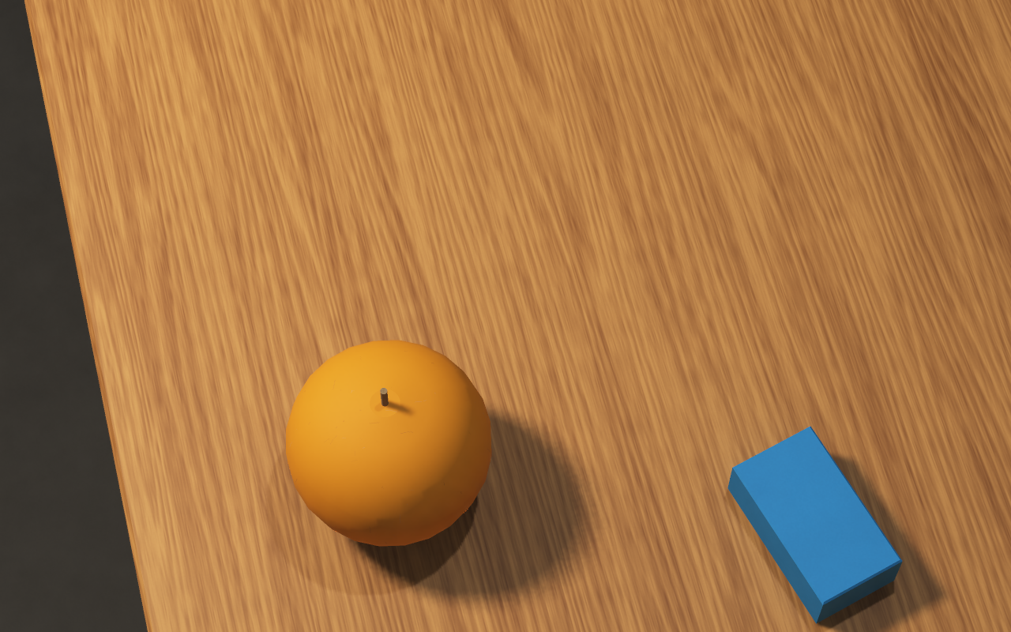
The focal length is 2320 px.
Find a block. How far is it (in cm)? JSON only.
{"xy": [813, 524], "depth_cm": 84.5}
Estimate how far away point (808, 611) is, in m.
0.851
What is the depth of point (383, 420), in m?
0.811
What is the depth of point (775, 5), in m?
0.973
